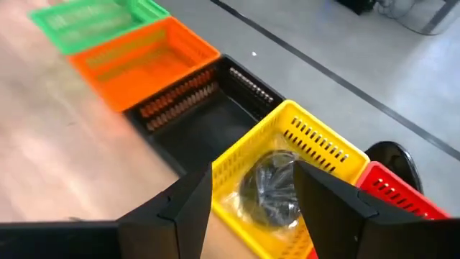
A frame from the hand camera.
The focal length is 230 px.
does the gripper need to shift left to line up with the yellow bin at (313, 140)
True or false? False
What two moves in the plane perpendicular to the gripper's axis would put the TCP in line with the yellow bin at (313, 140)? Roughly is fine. Right 0.08 meters / down 0.05 meters
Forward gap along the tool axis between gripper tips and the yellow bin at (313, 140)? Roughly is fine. ~0.16 meters
